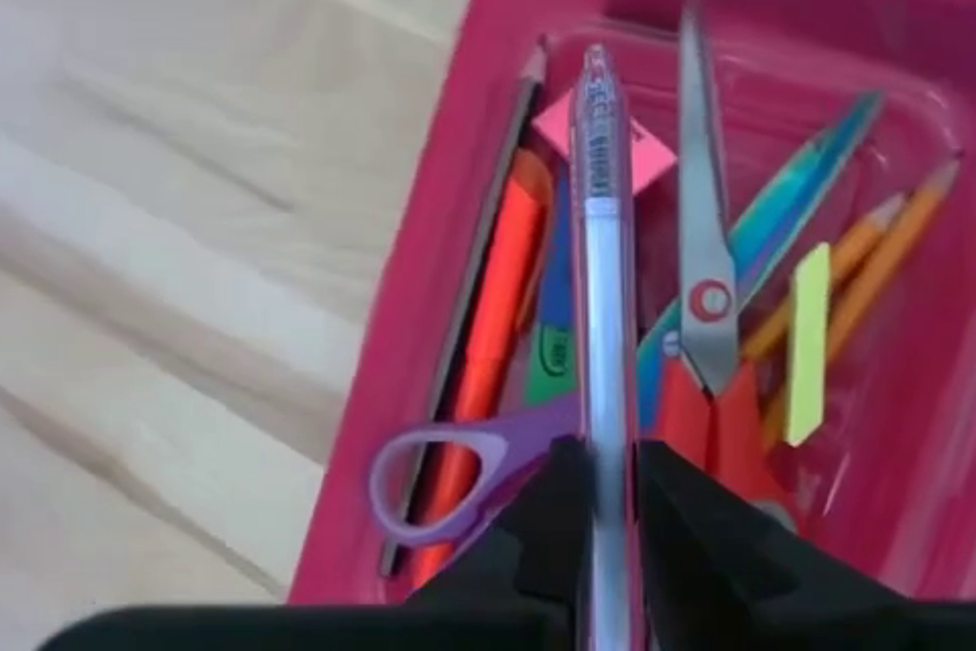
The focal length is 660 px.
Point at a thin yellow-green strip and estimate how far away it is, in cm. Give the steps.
Pixel: (810, 281)
Endpoints: (802, 443), (812, 252)
Size in the image = √((812 − 802)² + (443 − 252)²) = 191 px
Actual size ≈ 4.6 cm
Distance = focal length × actual size ÷ size in the image = 660 × 4.6 ÷ 191 = 15.9 cm
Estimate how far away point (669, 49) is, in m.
0.19
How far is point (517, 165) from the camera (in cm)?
19.4
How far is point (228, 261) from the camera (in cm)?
22.7
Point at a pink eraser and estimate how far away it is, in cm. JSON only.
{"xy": [653, 155], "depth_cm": 17.0}
